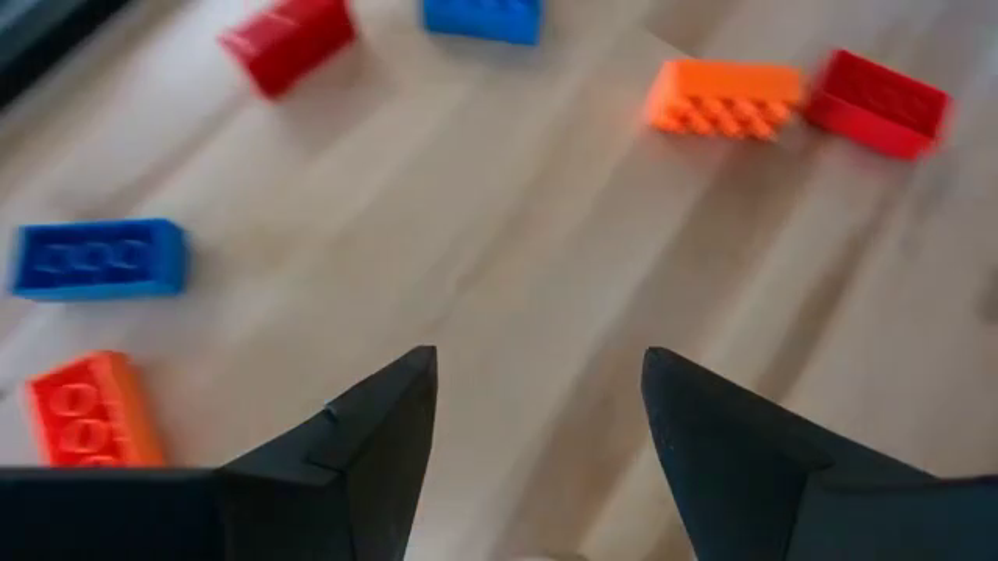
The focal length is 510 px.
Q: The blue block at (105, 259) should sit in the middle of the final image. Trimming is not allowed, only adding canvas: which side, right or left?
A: Left
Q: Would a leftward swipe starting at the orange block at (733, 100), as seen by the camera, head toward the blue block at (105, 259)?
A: Yes
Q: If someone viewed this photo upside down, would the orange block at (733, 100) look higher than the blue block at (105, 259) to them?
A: No
